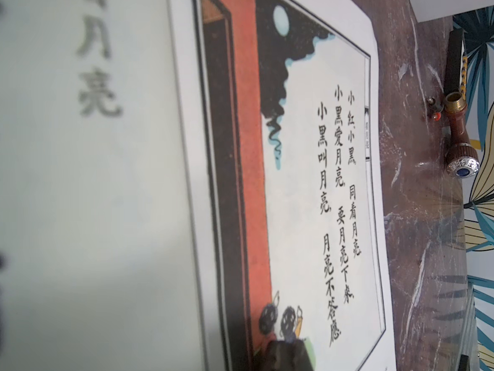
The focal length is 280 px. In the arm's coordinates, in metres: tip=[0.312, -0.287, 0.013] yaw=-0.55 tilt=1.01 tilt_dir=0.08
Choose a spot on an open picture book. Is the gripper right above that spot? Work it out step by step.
Open picture book: at (317, 201)
Where the gripper would land: (275, 346)
Gap right in the picture ≈ 0.030 m
Gap up in the picture ≈ 0.047 m
Picture right, in the arm's axes = (cos(yaw), sin(yaw)) = (cos(-0.55), sin(-0.55)) = (0.853, -0.523)
Picture up, in the arm's axes = (-sin(yaw), cos(yaw)) = (0.523, 0.853)
Move = gap right * picture right + gap up * picture up = 0.030 * (0.853, -0.523) + 0.047 * (0.523, 0.853) = (0.050, 0.024) m
Goal = tip + move = (0.312, -0.287) + (0.050, 0.024) = (0.362, -0.263) m
Distance to move = sqrt(0.050^2 + 0.024^2) = 0.055 m
Lined up (within 0.02 m)? 0.055 >= 0.02, so no
